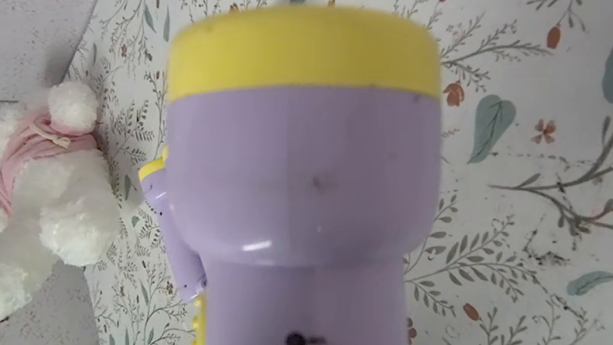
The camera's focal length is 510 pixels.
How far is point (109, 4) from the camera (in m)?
0.580
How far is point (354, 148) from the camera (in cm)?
7.2
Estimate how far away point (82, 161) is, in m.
0.583
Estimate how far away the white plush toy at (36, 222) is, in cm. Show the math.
Actual size ≈ 24.7 cm
Edges: (8, 315), (80, 82)
Apparent size = √((80 − 8)² + (315 − 82)²) = 244 px
Depth = focal length × actual size ÷ apparent size = 510 × 24.7 ÷ 244 = 51.6 cm
